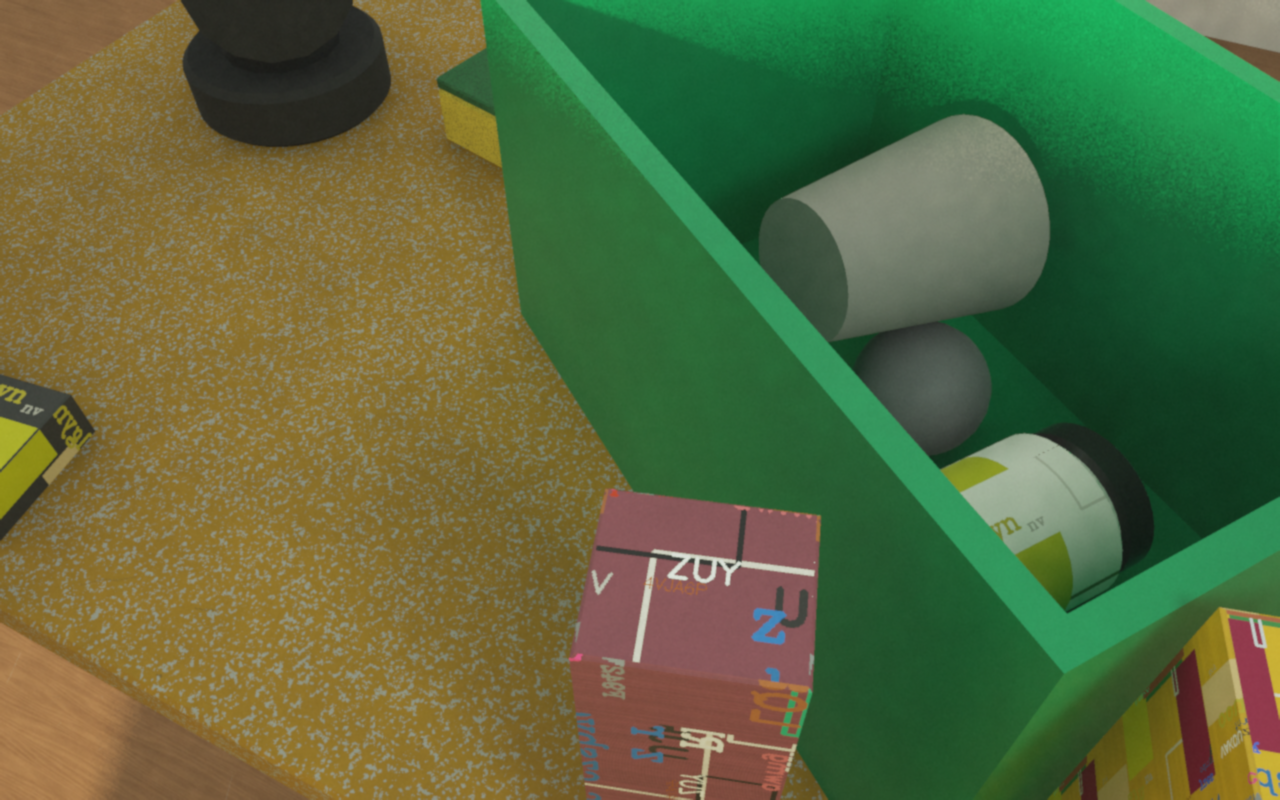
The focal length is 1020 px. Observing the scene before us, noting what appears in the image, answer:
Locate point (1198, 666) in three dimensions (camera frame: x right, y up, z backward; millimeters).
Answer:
(109, -52, -198)

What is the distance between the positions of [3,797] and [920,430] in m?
1.340

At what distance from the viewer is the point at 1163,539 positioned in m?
0.408

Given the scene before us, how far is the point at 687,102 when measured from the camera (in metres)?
0.440

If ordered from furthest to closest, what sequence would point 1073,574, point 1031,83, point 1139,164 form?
point 1031,83 > point 1139,164 > point 1073,574

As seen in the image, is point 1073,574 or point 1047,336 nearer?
point 1073,574

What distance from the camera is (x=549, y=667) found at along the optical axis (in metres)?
0.377

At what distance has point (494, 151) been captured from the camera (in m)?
0.561

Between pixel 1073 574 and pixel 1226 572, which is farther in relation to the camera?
pixel 1073 574

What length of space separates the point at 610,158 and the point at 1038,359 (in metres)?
0.245

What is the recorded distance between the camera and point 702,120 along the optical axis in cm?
45.1

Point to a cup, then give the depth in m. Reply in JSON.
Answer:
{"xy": [912, 232], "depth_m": 0.366}

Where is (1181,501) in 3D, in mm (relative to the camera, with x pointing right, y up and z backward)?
(219, -41, -411)

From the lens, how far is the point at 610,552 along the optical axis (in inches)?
7.85

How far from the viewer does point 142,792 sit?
1269 millimetres

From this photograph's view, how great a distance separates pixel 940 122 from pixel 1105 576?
7.25 inches

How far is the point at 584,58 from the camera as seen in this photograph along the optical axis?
0.399 m

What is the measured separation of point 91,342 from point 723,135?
0.314 metres
